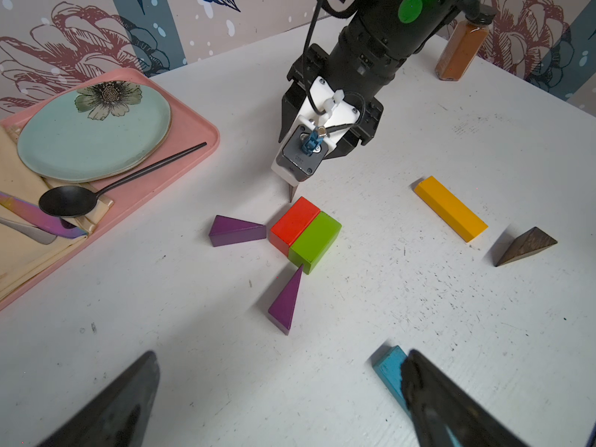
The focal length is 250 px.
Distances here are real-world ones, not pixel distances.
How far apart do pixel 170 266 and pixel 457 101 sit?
1.809 ft

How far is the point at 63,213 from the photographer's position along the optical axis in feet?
0.877

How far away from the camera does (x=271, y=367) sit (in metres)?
0.240

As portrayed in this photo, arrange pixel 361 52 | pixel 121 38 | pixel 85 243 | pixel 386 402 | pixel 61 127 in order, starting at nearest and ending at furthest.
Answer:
pixel 361 52
pixel 386 402
pixel 85 243
pixel 61 127
pixel 121 38

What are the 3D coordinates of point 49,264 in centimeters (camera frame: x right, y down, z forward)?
(-26.4, 4.1, 24.7)

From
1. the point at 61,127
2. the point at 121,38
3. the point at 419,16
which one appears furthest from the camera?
the point at 121,38

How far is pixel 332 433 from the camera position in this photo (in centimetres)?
22.2

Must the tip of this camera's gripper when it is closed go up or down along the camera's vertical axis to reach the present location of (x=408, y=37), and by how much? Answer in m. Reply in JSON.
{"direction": "up", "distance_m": 0.182}

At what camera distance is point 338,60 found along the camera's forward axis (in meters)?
0.227

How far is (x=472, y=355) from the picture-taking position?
268 millimetres

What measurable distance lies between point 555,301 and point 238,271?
35.8 cm

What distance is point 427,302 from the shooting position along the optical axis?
0.948 ft

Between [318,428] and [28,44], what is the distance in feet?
1.941

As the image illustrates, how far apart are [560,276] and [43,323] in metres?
0.571

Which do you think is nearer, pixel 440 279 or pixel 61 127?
pixel 440 279

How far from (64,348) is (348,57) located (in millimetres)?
363

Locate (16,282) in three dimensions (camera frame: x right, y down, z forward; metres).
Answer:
(-0.277, 0.055, 0.227)

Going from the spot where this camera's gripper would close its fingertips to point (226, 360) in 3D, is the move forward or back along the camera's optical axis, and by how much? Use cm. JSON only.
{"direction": "forward", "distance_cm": 14.2}

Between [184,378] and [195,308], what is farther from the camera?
[195,308]

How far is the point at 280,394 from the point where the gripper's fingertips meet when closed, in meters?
0.166

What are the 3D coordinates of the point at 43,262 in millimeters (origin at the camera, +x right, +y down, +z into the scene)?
(-267, 38, 243)

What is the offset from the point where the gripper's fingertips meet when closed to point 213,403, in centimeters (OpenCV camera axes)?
(-6.8, 10.1, 12.5)

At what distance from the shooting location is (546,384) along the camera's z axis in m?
0.262

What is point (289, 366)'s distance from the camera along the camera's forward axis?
0.242 meters

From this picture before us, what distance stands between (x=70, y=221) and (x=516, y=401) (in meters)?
0.495

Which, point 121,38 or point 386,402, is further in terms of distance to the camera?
point 121,38

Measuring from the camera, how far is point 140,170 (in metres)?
0.323
